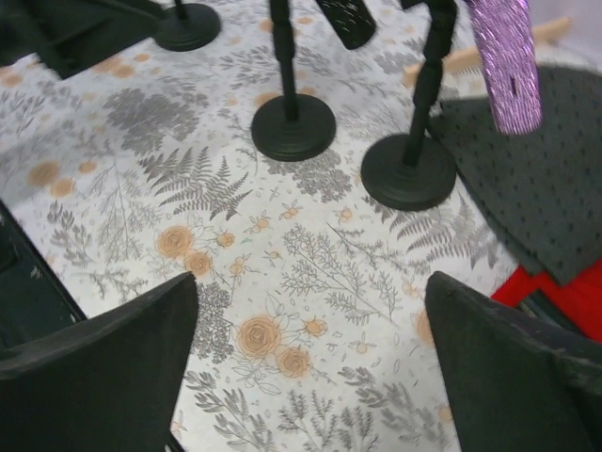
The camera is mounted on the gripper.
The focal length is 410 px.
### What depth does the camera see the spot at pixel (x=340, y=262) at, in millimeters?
423mm

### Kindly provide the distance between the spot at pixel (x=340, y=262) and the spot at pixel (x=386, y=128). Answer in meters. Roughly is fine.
0.20m

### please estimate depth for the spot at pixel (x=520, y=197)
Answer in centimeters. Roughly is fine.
43cm

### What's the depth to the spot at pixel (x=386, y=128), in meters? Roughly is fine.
0.52m

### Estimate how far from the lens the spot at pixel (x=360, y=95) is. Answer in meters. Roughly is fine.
0.56m

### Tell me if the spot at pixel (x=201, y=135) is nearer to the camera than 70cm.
yes

